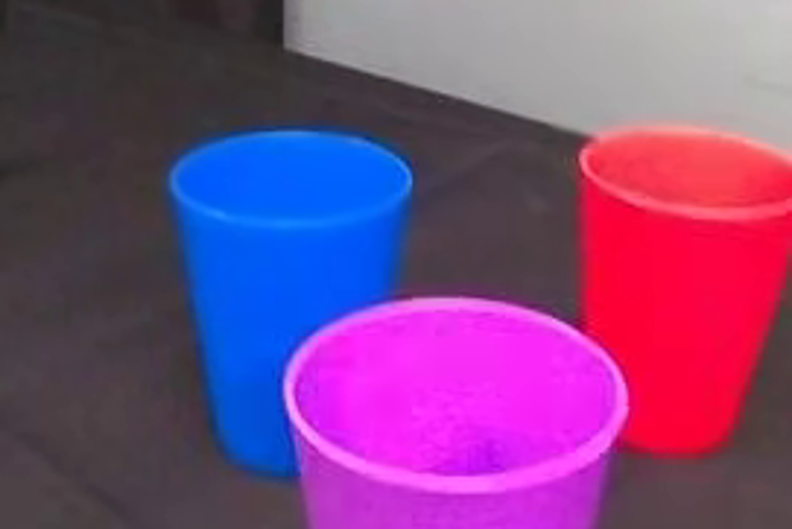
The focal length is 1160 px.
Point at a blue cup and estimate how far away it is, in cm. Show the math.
Location: (290, 290)
Edges: (195, 318), (398, 278)
Span in pixels = √((398 - 195)² + (318 - 278)²) = 207 px
Physical span ≈ 5.5 cm
Distance from the camera = focal length · physical span / span in pixels = 1160 · 5.5 / 207 = 30.8 cm
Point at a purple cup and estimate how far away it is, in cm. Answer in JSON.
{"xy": [457, 527], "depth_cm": 19.1}
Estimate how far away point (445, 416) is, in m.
0.254
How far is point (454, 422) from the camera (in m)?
0.255
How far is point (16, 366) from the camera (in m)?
0.365
